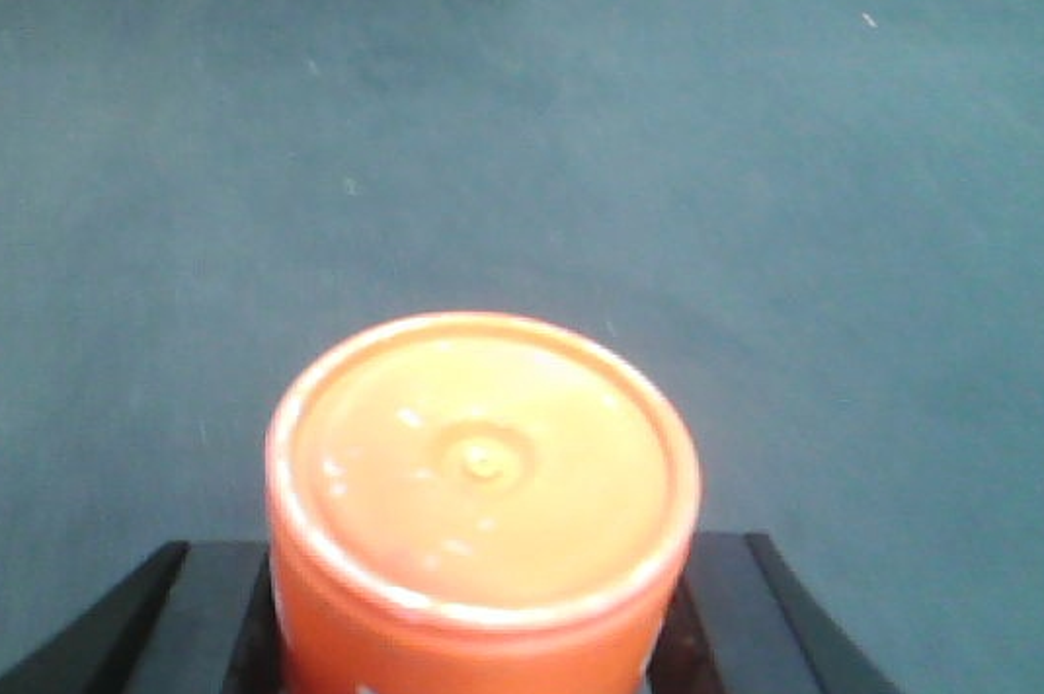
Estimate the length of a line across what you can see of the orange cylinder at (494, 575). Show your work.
Real span ≈ 4.0 cm
Opposite edges: (272, 575), (676, 575)
Span in the image = 676 - 272 = 404 px
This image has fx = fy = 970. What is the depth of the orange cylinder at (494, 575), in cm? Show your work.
Depth = focal length * real span / span in the image = 970 * 4.0 / 404 = 9.6 cm
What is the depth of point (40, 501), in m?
0.416
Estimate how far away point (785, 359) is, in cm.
49.2
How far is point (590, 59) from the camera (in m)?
0.661
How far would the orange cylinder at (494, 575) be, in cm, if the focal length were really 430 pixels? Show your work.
Depth = focal length * real span / span in the image = 430 * 4.0 / 404 = 4.3 cm
